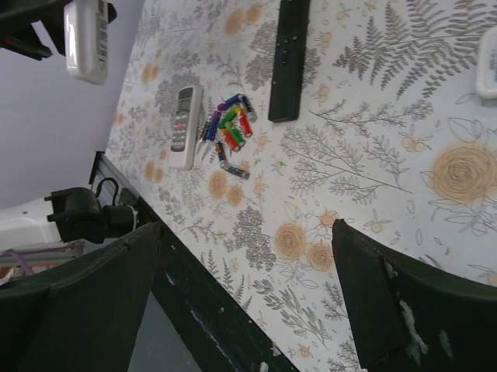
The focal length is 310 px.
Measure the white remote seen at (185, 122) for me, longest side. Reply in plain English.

Estimated 13.0 cm.

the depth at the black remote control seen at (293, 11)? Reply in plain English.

34.4 cm, roughly.

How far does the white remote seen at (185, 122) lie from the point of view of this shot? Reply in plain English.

Around 47.6 cm.

